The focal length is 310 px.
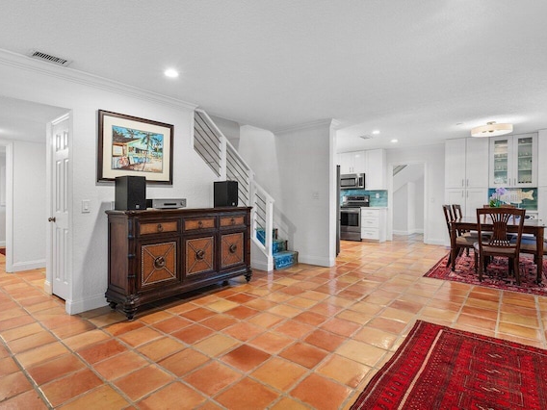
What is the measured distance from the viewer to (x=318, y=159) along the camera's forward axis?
17.2 feet

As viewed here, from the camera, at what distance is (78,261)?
3.06 meters

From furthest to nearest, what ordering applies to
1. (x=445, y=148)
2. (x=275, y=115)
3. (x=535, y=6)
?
(x=445, y=148), (x=275, y=115), (x=535, y=6)

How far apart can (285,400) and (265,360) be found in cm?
45

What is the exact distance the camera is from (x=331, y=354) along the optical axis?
2271 millimetres

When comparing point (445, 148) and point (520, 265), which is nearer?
point (520, 265)

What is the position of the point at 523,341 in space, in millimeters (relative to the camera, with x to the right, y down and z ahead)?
(1995, 1091, 2519)

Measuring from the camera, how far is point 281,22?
7.31ft

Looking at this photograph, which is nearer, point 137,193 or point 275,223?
point 137,193

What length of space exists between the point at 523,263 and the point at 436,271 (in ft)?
6.15

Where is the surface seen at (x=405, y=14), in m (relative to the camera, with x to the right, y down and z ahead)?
(0.92, -1.32, 2.16)

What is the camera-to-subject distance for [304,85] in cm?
350

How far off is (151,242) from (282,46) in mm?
2202

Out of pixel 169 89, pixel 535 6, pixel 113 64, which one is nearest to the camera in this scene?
pixel 535 6

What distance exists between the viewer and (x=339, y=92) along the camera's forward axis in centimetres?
377

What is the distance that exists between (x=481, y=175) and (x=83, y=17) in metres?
7.41

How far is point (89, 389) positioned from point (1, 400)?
0.45 meters

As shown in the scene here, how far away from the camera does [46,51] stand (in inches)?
99.7

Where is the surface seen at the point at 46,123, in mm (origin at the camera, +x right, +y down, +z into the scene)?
(-2858, -1023, 3759)

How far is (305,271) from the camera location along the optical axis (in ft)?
15.8

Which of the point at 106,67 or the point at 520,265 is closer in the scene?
the point at 106,67

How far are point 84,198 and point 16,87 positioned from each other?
3.76ft

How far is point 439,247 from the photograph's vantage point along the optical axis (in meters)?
7.13
